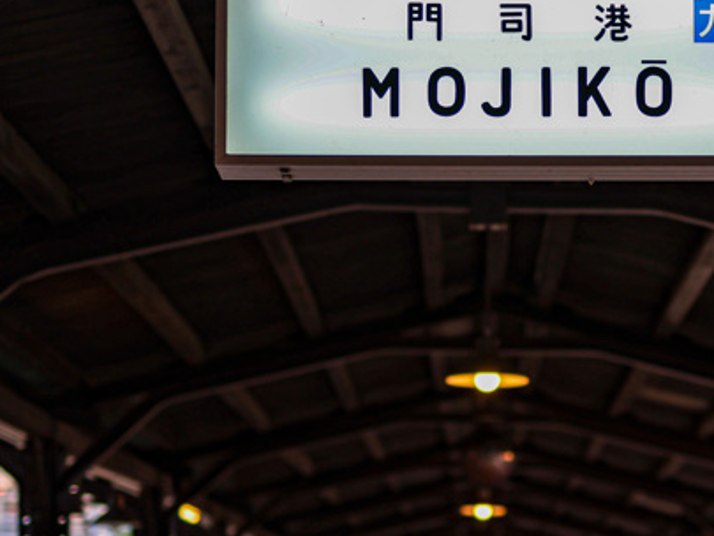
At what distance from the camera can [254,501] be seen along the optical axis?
80.5 feet

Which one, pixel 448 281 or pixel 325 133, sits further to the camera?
pixel 448 281

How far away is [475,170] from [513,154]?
11 cm

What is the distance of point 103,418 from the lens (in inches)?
616

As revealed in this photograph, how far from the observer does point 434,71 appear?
4.70 m

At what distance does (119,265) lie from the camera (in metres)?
11.5

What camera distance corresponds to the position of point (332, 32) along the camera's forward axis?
15.6 feet

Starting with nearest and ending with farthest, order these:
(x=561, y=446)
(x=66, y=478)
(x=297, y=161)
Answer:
1. (x=297, y=161)
2. (x=66, y=478)
3. (x=561, y=446)

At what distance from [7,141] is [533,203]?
9.12 ft

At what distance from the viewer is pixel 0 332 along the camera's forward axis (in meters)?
12.9

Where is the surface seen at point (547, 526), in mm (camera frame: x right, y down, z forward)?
(3608, 4907, 32569)

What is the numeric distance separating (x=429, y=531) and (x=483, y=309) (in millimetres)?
24224

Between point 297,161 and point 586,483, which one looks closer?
point 297,161

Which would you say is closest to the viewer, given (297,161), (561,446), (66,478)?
(297,161)

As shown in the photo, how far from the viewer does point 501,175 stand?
14.9 feet

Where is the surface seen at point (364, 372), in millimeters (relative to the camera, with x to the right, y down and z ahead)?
(74, 1096, 18137)

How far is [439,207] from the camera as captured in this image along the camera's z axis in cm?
948

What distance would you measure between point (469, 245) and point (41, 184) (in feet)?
14.5

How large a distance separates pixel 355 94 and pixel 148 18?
3040 millimetres

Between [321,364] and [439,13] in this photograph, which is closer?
[439,13]

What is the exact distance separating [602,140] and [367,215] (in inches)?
285

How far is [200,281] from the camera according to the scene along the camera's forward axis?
12.7 meters

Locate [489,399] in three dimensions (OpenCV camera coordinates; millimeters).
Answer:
(1312, 1304, 17169)
